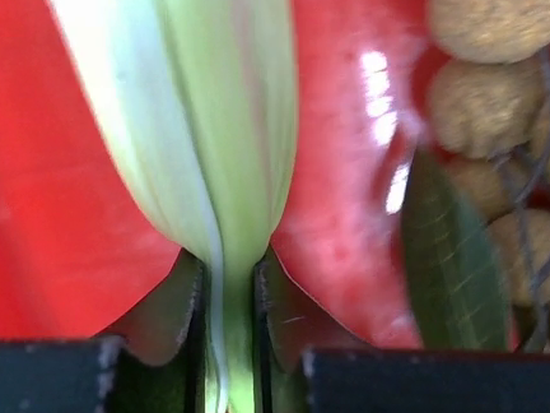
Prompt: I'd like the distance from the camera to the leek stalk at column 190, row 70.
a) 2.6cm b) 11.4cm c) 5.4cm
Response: b

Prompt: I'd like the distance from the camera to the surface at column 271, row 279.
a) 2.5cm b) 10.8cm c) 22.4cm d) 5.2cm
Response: b

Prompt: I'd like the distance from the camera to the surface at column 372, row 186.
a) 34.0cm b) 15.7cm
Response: b

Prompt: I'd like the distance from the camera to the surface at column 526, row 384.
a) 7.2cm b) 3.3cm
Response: b

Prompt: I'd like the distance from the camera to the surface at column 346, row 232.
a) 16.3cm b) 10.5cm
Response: a

